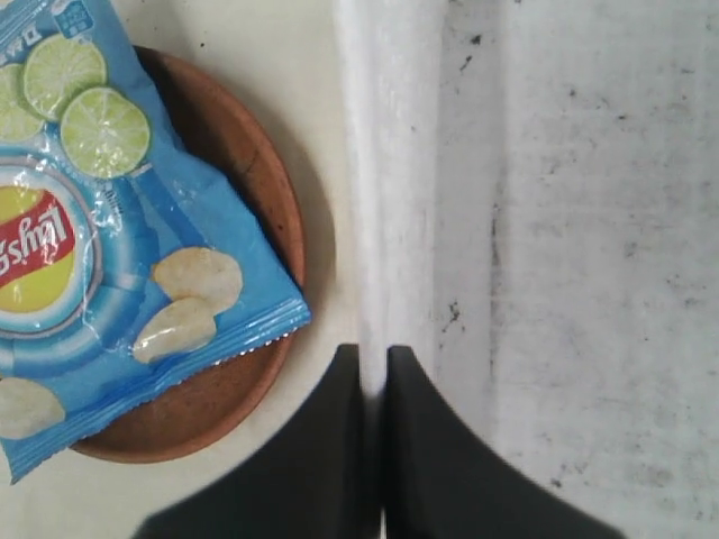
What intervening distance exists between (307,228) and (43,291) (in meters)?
0.079

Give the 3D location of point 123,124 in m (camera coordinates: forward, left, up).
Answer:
(0.154, 0.065, 0.034)

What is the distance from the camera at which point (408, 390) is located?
0.096 m

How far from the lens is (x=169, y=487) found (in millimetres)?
214

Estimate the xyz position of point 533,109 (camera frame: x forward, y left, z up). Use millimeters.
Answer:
(156, -49, 39)

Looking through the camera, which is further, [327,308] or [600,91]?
[327,308]

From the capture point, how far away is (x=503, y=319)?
163mm

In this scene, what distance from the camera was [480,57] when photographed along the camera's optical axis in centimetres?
15.8

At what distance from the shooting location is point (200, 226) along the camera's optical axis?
16.2cm

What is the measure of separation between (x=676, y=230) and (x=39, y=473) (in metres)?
0.252

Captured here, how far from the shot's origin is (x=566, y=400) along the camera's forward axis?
0.527ft

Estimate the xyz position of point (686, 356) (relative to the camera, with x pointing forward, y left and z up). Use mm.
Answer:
(152, -89, -30)

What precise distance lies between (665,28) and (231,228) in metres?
0.129

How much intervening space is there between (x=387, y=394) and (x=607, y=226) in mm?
90

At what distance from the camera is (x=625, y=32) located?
0.486 ft

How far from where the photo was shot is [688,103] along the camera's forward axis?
0.146 m

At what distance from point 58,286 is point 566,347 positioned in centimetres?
14.6

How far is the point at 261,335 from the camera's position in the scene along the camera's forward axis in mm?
162

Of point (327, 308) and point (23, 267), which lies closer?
point (23, 267)

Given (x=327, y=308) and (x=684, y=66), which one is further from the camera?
(x=327, y=308)

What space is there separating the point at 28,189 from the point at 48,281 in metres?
0.027
